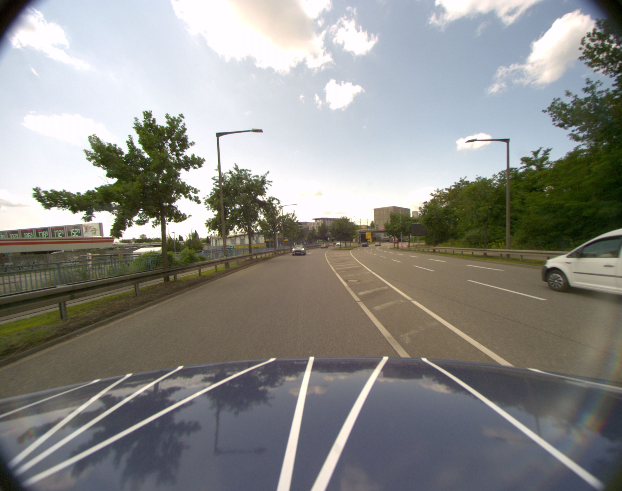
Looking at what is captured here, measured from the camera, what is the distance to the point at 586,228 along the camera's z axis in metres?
16.3

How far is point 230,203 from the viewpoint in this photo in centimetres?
1967

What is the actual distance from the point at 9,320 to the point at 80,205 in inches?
160

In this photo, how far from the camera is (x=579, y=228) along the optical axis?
16.4 metres

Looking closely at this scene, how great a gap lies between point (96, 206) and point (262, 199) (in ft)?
48.9

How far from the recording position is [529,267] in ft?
39.9

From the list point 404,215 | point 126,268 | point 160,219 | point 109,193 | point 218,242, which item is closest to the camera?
point 109,193

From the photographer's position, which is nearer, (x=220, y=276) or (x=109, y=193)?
(x=109, y=193)

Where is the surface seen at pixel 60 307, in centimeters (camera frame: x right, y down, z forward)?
(-484, 115, 419)

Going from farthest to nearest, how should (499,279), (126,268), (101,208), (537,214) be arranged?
(537,214)
(126,268)
(499,279)
(101,208)

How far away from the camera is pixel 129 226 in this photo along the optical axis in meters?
6.39

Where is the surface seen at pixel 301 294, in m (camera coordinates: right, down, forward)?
(-0.36, 1.57, 7.39)

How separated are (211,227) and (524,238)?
96.5ft

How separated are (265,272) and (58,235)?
58.3ft

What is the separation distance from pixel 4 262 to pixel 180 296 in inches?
3052

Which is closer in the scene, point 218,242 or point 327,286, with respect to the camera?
point 327,286

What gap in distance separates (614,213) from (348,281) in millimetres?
16881

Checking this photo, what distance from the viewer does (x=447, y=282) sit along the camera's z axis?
9.09 m

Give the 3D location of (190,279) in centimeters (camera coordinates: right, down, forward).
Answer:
(-584, 153, 1046)

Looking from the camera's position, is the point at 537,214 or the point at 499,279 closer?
the point at 499,279

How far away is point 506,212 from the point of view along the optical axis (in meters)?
17.8

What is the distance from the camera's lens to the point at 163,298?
22.0 ft

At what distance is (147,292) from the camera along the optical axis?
7853 millimetres
